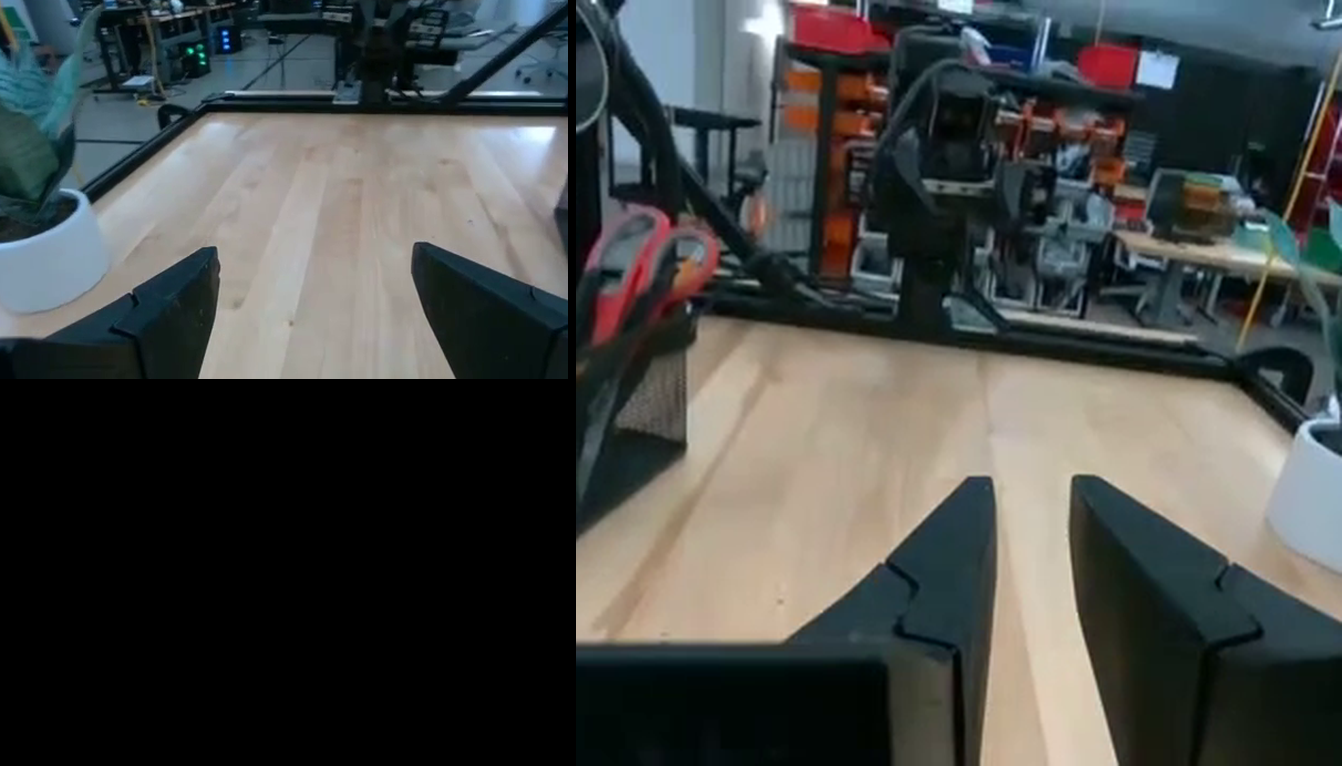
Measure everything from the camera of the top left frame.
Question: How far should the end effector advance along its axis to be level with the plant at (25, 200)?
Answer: The plant at (25, 200) is 17.0 centimetres ahead.

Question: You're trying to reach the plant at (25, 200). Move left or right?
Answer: The answer is left.

